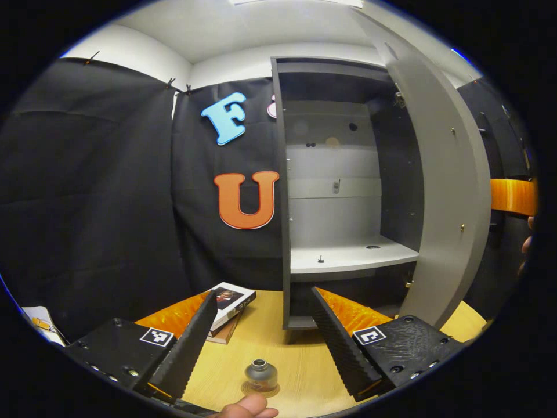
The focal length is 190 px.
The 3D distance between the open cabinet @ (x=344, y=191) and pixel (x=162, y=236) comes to 819 millimetres.
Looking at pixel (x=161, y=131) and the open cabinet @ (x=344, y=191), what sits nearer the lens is the open cabinet @ (x=344, y=191).
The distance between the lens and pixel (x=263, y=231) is 811 millimetres.
